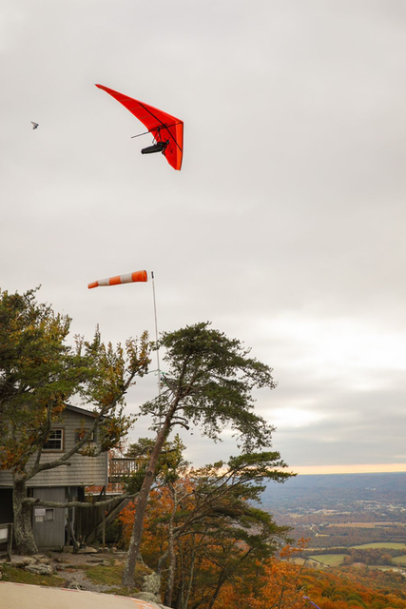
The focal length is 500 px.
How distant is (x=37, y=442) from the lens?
2108cm

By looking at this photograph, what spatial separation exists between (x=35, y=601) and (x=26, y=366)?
9.41 meters

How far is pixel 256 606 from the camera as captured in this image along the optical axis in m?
30.0

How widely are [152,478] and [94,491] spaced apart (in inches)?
751

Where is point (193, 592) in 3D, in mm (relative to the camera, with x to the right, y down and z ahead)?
(-577, 17994, 30600)

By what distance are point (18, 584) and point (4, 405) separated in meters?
8.69

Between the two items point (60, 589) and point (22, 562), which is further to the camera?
point (22, 562)

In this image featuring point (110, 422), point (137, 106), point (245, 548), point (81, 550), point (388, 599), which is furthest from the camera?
point (388, 599)

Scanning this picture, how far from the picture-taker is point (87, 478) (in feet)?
85.9

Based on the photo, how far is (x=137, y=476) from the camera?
27177 mm

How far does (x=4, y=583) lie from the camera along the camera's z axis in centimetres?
1183

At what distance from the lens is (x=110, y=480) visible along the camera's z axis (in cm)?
3171

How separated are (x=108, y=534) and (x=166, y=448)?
1400cm

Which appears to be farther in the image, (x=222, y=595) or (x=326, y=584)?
(x=326, y=584)

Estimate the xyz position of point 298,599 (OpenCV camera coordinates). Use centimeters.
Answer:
(603, 1871, 3068)

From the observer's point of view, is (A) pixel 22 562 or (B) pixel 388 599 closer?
(A) pixel 22 562

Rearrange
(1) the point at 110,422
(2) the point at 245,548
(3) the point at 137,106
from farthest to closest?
(2) the point at 245,548 > (1) the point at 110,422 > (3) the point at 137,106

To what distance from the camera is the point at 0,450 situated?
2426 centimetres

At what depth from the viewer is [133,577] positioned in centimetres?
1751

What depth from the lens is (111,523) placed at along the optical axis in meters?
31.1

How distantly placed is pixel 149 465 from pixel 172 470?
420 cm

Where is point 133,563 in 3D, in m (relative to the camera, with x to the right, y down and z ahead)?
(-2.38, 8.97, 17.09)

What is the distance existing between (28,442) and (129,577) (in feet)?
22.9
